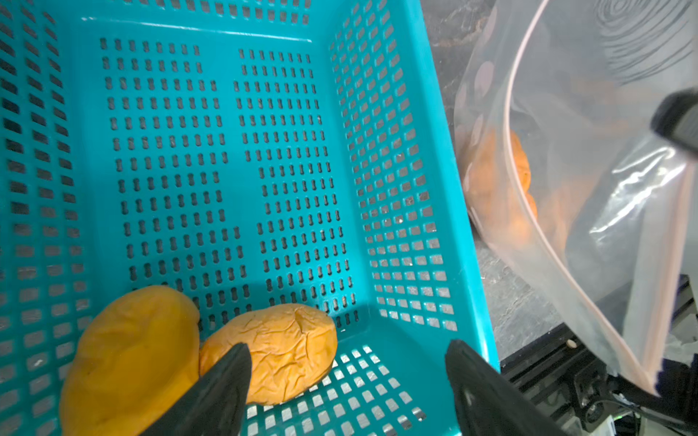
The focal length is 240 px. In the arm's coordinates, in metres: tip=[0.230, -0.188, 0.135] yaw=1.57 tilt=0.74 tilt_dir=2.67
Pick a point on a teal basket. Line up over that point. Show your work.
Teal basket: pixel (226, 153)
Going straight down, the gripper lands at: (301, 317)
Error right in the image ≈ -0.058 m
Error up in the image ≈ 0.123 m
Image right, in the arm's axes = (cos(yaw), sin(yaw)) = (cos(1.57), sin(1.57)) = (0.001, 1.000)
Image up, in the arm's axes = (-sin(yaw), cos(yaw)) = (-1.000, 0.001)
Move = error right × image right + error up × image up = -0.058 × (0.001, 1.000) + 0.123 × (-1.000, 0.001) = (-0.123, -0.058) m
New position = tip + move = (0.230, -0.188) + (-0.123, -0.058) = (0.107, -0.246) m
Length of the move = √((-0.123)² + (-0.058)²) = 0.136 m
Lined up before moving (within 0.02 m)? 0.136 ≥ 0.02, so no
